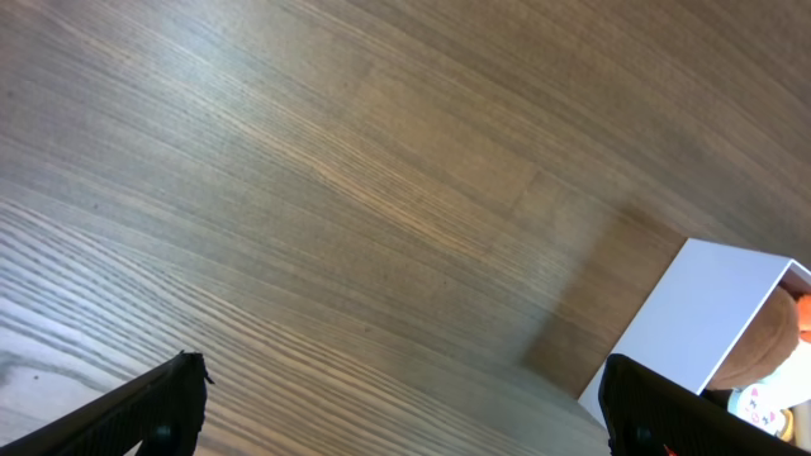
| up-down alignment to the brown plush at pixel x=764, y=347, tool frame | 5.7 inches down |
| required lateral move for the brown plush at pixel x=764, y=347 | right |
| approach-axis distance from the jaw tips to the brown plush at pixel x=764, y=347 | 6.7 inches |
